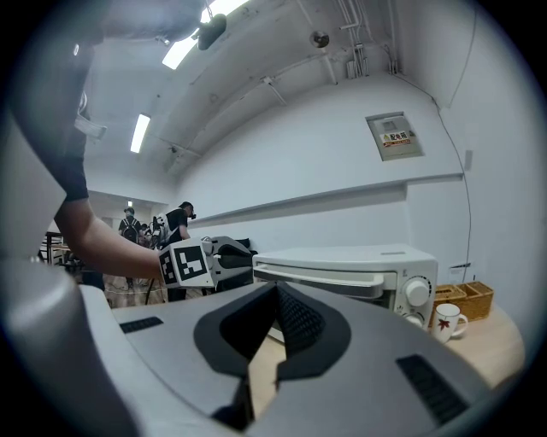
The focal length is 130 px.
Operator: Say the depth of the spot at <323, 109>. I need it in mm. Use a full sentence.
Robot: Measured from the camera, the spot at <323, 109> is 1248 millimeters away.
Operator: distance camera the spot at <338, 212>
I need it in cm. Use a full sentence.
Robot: From the viewpoint of this photo, the spot at <338, 212> is 123.7 centimeters away.
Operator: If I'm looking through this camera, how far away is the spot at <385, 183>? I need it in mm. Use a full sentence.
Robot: The camera sees the spot at <385, 183> at a depth of 915 millimeters.
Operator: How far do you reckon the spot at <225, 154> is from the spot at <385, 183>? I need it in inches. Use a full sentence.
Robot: Measured in 3D, the distance from the spot at <225, 154> to the spot at <385, 183> is 94.7 inches.
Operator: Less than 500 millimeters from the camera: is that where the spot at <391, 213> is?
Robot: No
